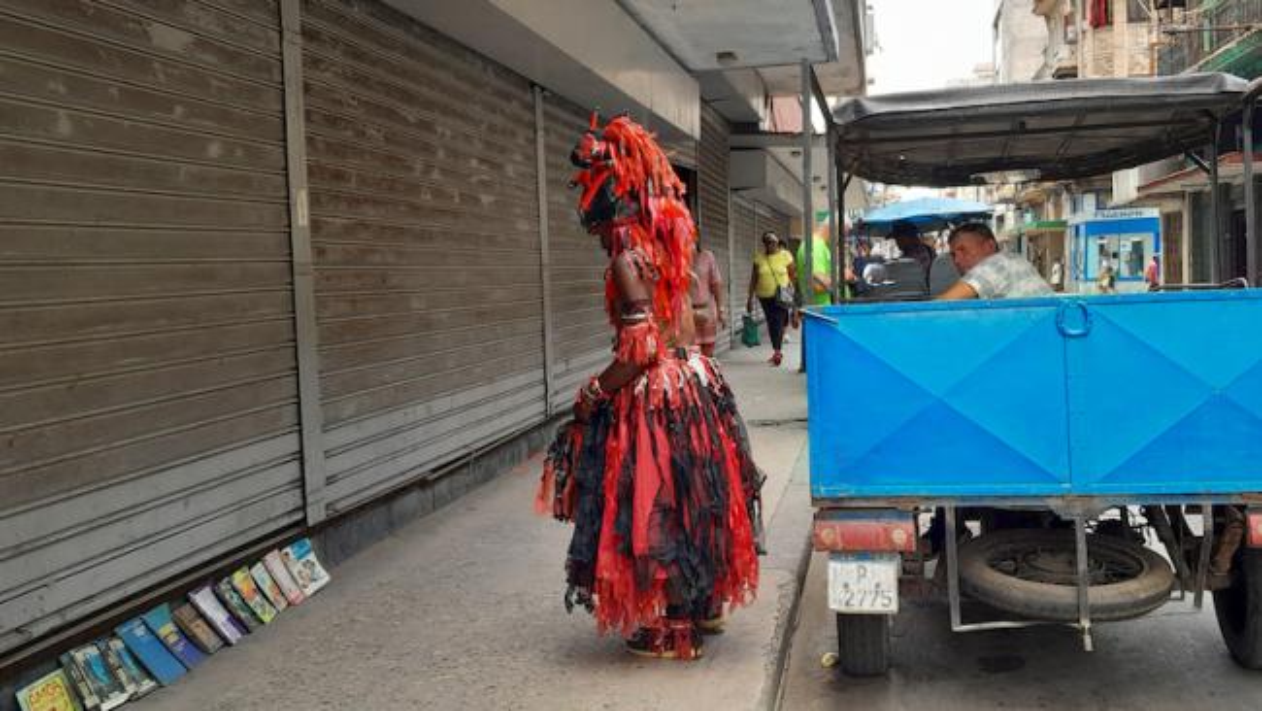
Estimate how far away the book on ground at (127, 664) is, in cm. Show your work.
Edge pixels: (106, 638), (145, 694)
Real size ≈ 23.5 cm
Apparent size = √((145 − 106)² + (694 − 638)²) = 68 px
Focal length ≈ 1120 px
Distance = focal length × real size / apparent size = 1120 × 23.5 / 68 = 387.1 cm
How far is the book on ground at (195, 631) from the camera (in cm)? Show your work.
Edge pixels: (175, 605), (216, 651)
Real size ≈ 23.6 cm
Apparent size = √((216 − 175)² + (651 − 605)²) = 62 px
Distance = focal length × real size / apparent size = 1120 × 23.6 / 62 = 426.3 cm
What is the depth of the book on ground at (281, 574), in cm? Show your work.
Edge pixels: (268, 553), (298, 604)
Real size ≈ 25.9 cm
Apparent size = √((298 − 268)² + (604 − 553)²) = 59 px
Distance = focal length × real size / apparent size = 1120 × 25.9 / 59 = 491.7 cm
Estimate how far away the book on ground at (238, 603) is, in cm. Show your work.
Edge pixels: (219, 581), (254, 629)
Real size ≈ 24.3 cm
Apparent size = √((254 − 219)² + (629 − 581)²) = 59 px
Distance = focal length × real size / apparent size = 1120 × 24.3 / 59 = 461.3 cm
